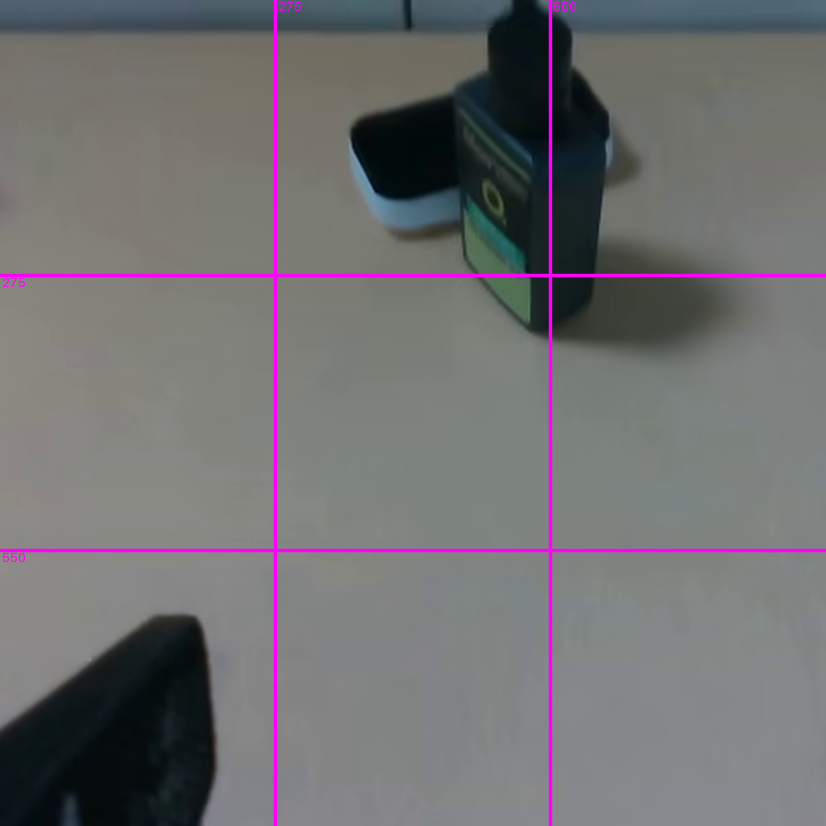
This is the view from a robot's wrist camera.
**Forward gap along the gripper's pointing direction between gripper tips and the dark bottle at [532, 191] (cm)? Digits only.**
31.7

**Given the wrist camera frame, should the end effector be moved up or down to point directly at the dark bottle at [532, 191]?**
up

